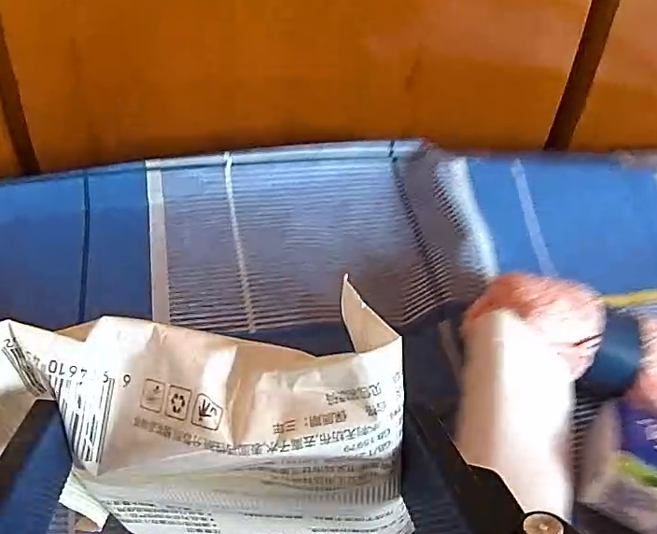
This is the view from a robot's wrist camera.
Operator: i need the depth for point (465, 453)
Robot: 17.5 centimetres.
Operator: hey which is further back, the blue checked bedspread near (12, 277) or the crumpled white printed packet near (236, 436)
Robot: The blue checked bedspread.
Operator: i need the depth for point (188, 84)
Robot: 31.4 centimetres.
Operator: Looking at this photo, what's the depth of point (223, 424)?
Robot: 10.3 centimetres.
Operator: Say the depth of point (241, 226).
Robot: 29.0 centimetres.
